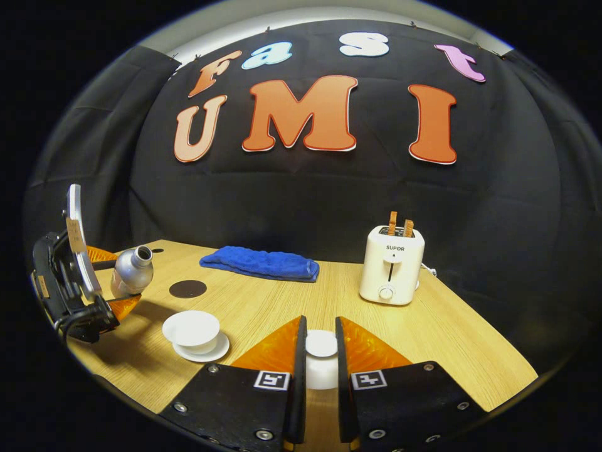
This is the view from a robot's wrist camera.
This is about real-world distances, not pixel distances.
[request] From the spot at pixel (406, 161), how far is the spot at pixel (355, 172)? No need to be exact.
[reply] About 16 cm
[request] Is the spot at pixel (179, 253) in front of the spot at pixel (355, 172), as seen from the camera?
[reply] No
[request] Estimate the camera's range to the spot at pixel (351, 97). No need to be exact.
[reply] About 49 cm
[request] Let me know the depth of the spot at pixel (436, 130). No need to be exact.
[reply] About 42 cm
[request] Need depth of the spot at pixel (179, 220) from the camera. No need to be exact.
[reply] About 82 cm
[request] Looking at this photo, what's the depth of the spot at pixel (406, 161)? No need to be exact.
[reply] About 49 cm
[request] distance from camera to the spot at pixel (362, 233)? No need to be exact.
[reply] About 61 cm
